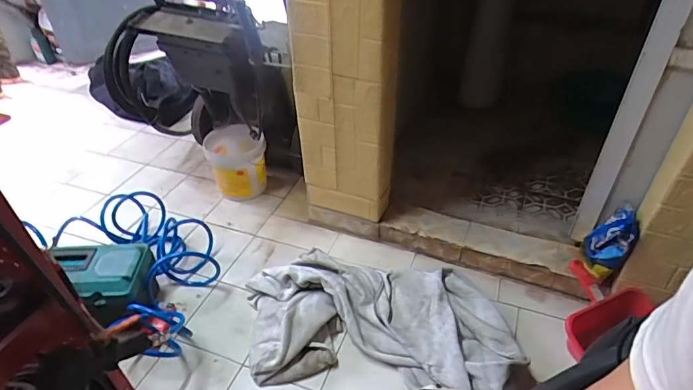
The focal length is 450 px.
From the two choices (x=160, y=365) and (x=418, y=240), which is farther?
(x=418, y=240)

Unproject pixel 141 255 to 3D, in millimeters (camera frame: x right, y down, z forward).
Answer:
(-531, 156, 1161)

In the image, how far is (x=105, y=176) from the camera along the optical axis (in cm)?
179.2

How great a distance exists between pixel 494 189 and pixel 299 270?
83.6cm

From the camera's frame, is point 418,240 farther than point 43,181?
No

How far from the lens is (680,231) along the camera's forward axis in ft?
3.389

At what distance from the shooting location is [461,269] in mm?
1302

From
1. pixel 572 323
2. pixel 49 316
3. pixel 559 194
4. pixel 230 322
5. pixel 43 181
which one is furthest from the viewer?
pixel 43 181

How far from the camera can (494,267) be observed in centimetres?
130.4

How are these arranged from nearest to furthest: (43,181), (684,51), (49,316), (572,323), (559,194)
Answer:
(49,316) < (684,51) < (572,323) < (559,194) < (43,181)

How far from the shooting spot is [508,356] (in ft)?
3.378

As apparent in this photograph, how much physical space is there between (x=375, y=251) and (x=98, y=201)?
1043 mm

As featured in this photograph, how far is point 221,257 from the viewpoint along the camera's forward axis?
1.401 meters

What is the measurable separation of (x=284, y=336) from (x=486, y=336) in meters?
0.492

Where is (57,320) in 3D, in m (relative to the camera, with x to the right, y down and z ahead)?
(-0.513, 0.222, 0.795)

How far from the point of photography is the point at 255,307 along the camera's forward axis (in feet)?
3.967

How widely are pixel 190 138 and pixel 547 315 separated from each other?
58.58 inches

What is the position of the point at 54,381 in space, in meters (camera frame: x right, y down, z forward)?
(-0.600, 0.383, 0.921)

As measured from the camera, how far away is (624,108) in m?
1.068

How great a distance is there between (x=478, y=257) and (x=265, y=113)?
2.652 ft

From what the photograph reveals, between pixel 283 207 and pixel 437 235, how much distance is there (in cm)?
54.8

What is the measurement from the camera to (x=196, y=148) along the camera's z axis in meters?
1.871
